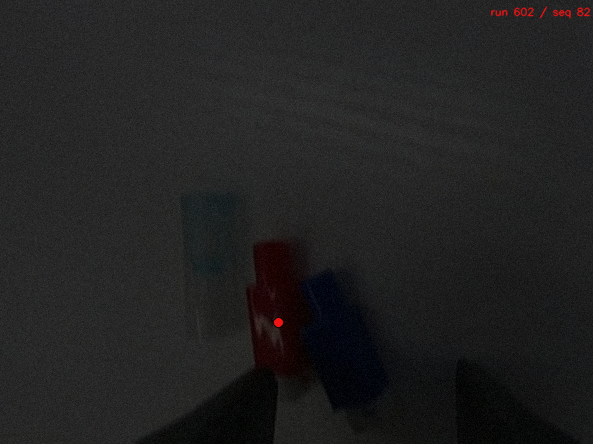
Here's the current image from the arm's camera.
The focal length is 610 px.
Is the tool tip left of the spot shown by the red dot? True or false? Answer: false
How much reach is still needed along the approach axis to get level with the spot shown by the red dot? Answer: Around 1.2 centimetres to go.
